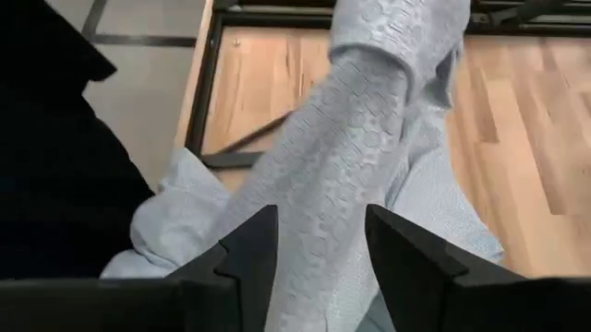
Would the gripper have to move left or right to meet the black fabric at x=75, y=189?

That's left.

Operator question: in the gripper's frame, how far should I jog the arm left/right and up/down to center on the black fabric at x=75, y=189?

Go 265 mm to the left and 82 mm down.

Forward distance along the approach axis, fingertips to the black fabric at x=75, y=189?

211 mm from the fingertips.

